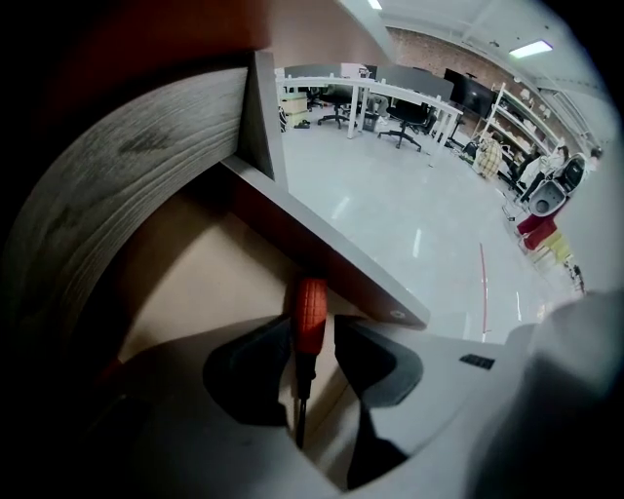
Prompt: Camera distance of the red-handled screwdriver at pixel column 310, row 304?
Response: Looks like 0.099 m.

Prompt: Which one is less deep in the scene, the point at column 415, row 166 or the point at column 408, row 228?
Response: It's the point at column 408, row 228.

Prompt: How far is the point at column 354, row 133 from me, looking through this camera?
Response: Roughly 1.862 m.

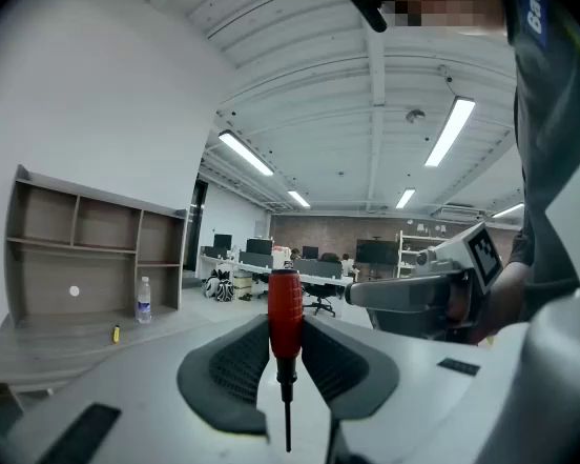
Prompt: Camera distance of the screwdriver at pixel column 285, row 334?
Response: Looks like 0.092 m.

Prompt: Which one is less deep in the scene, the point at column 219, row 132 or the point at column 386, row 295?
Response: It's the point at column 386, row 295.

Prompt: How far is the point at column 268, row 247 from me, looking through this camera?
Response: Roughly 2.989 m.

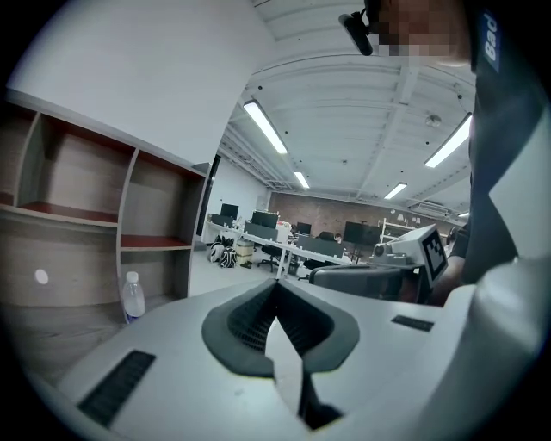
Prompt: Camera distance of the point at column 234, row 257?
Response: Looks like 2.604 m.

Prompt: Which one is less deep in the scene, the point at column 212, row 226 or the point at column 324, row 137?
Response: It's the point at column 324, row 137.

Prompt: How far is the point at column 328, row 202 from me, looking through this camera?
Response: Roughly 4.580 m.

